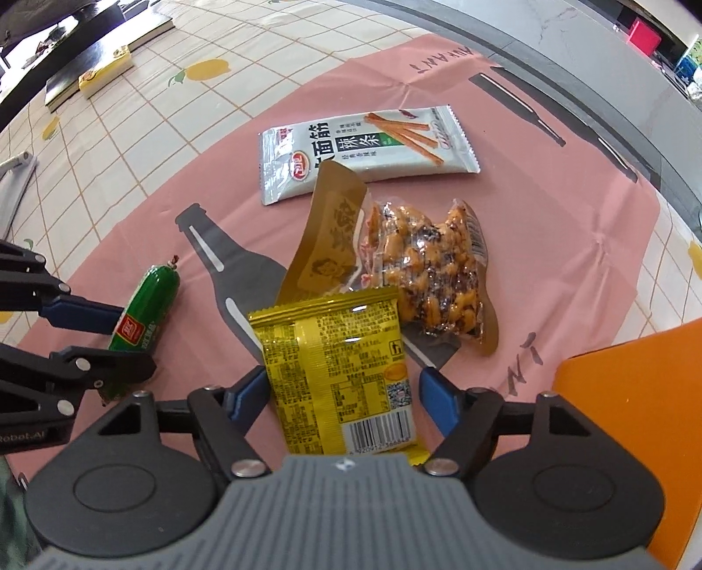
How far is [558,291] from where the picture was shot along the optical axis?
0.564 feet

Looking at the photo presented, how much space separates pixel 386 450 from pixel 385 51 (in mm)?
313

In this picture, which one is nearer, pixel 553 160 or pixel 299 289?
pixel 299 289

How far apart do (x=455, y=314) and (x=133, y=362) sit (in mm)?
160

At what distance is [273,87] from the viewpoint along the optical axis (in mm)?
222

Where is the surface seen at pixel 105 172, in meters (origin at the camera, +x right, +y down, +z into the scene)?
(-0.199, -0.101, 0.202)

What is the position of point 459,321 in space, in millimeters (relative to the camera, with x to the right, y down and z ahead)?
(55, 13, 153)

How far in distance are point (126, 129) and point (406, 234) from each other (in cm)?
26.2

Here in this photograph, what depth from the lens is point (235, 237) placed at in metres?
0.181

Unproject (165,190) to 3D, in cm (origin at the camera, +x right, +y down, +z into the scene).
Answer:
(-12.5, -7.2, 19.3)

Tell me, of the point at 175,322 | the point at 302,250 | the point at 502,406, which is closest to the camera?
the point at 502,406

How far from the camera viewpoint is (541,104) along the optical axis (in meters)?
0.223

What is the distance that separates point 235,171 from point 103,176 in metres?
0.127

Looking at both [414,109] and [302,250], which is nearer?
[302,250]

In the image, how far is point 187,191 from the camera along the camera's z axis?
19.2 centimetres

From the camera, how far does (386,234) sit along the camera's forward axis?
16.0cm

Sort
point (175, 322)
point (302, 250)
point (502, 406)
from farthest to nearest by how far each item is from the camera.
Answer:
point (175, 322) > point (302, 250) > point (502, 406)

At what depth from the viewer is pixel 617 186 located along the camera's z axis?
0.199 metres

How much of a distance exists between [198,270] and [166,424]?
11.7 centimetres

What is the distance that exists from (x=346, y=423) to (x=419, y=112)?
0.201 meters

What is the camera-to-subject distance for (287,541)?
0.036 metres

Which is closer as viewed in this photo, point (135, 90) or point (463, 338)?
point (463, 338)

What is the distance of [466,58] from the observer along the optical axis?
0.238 metres
